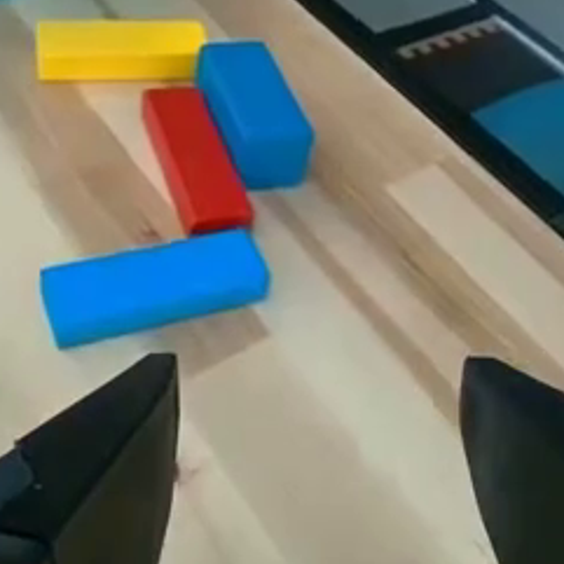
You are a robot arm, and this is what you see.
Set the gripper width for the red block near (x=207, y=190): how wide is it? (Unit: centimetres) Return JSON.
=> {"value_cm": 2.6}
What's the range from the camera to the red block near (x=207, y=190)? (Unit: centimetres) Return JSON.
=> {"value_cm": 28.3}
